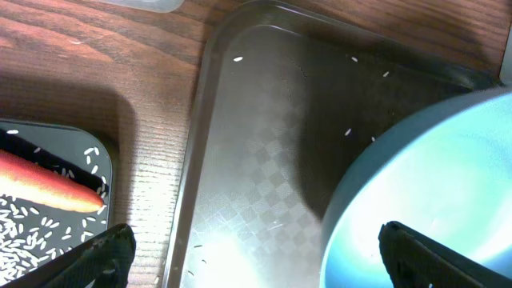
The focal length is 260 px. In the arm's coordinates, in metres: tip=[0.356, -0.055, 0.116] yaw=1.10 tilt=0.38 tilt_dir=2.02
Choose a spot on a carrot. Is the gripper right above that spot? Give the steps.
Carrot: at (30, 183)
Going straight down, the gripper lands at: (221, 162)
Error right in the image ≈ -0.127 m
Error up in the image ≈ -0.005 m
Image right, in the arm's axes = (cos(yaw), sin(yaw)) = (cos(1.10), sin(1.10)) = (0.454, 0.891)
Image up, in the arm's axes = (-sin(yaw), cos(yaw)) = (-0.891, 0.454)
Move = error right × image right + error up × image up = -0.127 × (0.454, 0.891) + (-0.005) × (-0.891, 0.454) = (-0.053, -0.115) m
New position = tip + move = (0.356, -0.055) + (-0.053, -0.115) = (0.303, -0.170) m
Distance to move = √((-0.053)² + (-0.115)²) = 0.127 m
Lined up (within 0.02 m)? 0.127 ≥ 0.02, so no
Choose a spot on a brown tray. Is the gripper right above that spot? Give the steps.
Brown tray: at (296, 105)
Going straight down, the gripper lands at: (221, 162)
Error right in the image ≈ 0.063 m
Error up in the image ≈ 0.047 m
Image right, in the arm's axes = (cos(yaw), sin(yaw)) = (cos(1.10), sin(1.10)) = (0.454, 0.891)
Image up, in the arm's axes = (-sin(yaw), cos(yaw)) = (-0.891, 0.454)
Move = error right × image right + error up × image up = 0.063 × (0.454, 0.891) + 0.047 × (-0.891, 0.454) = (-0.013, 0.077) m
New position = tip + move = (0.356, -0.055) + (-0.013, 0.077) = (0.343, 0.022) m
Distance to move = √((-0.013)² + 0.077²) = 0.078 m
Lined up (within 0.02 m)? 0.078 ≥ 0.02, so no
